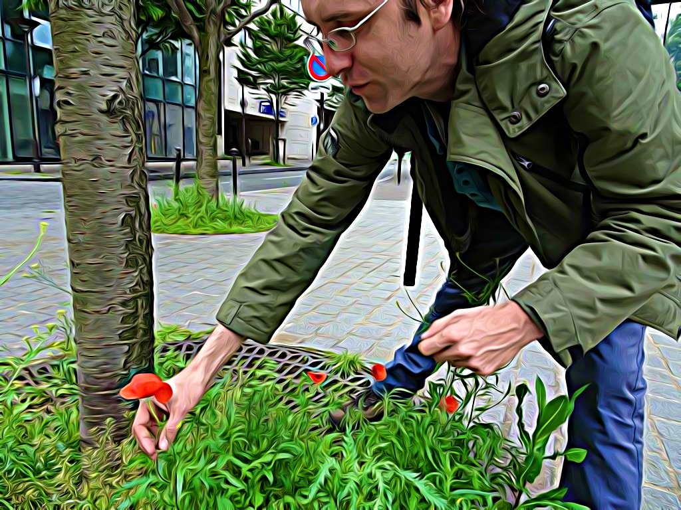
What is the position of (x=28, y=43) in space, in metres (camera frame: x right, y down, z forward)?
(-10.28, -6.99, 17.94)

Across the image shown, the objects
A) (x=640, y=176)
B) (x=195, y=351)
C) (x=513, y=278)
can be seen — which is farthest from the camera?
(x=513, y=278)

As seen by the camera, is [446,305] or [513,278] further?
[513,278]

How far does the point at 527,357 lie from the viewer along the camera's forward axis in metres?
3.59

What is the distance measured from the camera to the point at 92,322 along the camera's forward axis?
5.68 feet

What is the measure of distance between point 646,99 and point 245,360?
2.12 m

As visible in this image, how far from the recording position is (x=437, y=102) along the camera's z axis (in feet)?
5.03

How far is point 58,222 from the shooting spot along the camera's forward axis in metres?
8.01

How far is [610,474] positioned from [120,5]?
1.93 m

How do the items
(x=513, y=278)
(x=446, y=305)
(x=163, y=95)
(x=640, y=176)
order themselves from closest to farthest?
(x=640, y=176) < (x=446, y=305) < (x=513, y=278) < (x=163, y=95)

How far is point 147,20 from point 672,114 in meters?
8.88

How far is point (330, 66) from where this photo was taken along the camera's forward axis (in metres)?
1.30

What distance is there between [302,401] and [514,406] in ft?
4.34

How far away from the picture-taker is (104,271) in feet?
5.61

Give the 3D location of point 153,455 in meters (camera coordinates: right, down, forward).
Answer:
(-0.47, 0.50, 1.36)

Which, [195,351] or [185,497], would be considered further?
[195,351]

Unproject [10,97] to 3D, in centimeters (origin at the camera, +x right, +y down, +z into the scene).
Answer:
(-1096, -525, 1808)

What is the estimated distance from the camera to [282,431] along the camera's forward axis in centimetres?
170

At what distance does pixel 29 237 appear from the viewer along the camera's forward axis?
6.93m

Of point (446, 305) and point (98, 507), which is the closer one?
point (98, 507)

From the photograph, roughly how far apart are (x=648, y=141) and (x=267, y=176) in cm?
2192

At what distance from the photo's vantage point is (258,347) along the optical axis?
2910 millimetres

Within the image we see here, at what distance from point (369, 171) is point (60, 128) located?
0.96 m
